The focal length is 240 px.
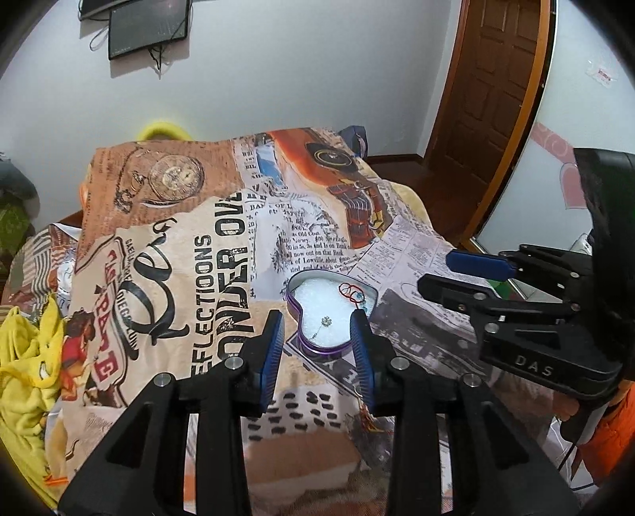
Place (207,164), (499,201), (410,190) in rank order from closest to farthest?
1. (207,164)
2. (410,190)
3. (499,201)

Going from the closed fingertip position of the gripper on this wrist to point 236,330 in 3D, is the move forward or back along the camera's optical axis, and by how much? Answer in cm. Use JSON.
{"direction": "forward", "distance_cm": 9.2}

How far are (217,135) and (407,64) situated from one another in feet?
4.67

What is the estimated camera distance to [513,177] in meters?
0.85

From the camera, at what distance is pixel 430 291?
5.81 inches

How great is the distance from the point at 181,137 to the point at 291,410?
1328 mm

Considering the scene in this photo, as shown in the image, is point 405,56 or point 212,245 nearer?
point 212,245

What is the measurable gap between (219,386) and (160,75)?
1341 mm

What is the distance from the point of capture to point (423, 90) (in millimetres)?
1526

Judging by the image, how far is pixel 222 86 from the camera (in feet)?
3.13

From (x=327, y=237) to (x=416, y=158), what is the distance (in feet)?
7.01

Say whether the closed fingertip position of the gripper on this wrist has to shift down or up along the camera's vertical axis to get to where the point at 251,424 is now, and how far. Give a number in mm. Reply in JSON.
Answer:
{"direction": "down", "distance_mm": 106}

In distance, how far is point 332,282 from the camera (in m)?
0.28

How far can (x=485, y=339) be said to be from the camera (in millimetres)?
84

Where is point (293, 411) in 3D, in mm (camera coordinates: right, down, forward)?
(-22, 132, 176)

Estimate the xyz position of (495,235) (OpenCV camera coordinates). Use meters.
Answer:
(0.938, -0.108, 1.044)

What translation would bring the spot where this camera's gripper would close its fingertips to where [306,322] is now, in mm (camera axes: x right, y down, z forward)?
(-12, 33, 116)

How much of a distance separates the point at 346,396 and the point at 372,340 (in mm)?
151

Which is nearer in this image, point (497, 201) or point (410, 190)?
point (410, 190)

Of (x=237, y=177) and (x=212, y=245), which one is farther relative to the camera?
(x=237, y=177)

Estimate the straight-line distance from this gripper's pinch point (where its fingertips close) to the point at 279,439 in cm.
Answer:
11.7

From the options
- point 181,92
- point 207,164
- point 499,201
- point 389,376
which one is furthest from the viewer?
point 499,201

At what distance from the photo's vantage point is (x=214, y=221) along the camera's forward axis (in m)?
0.31

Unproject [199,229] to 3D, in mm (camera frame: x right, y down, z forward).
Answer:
(-159, -35, 298)

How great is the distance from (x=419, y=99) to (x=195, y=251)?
6.808 feet

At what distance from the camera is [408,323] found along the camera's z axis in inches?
10.44

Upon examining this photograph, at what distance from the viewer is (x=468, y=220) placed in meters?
1.52
